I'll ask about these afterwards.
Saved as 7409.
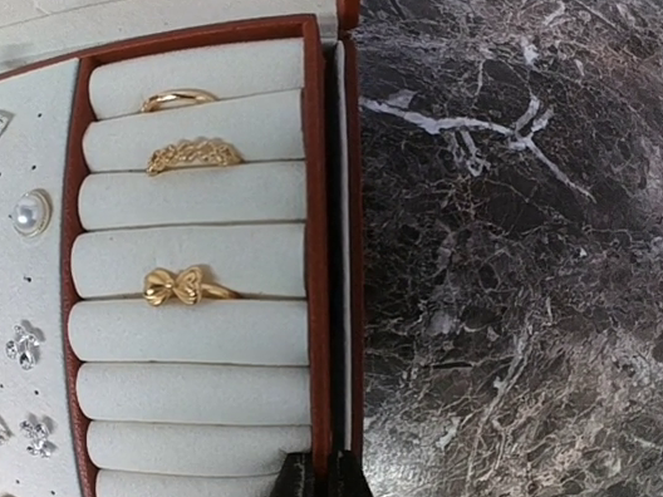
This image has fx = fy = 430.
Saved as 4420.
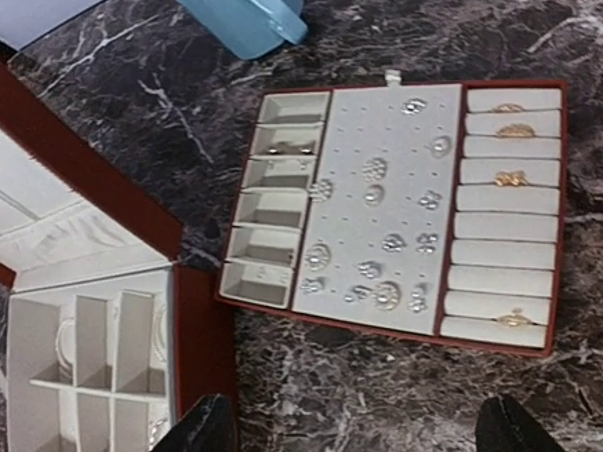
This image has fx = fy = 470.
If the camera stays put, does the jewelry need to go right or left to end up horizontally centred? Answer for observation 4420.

left

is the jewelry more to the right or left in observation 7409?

left

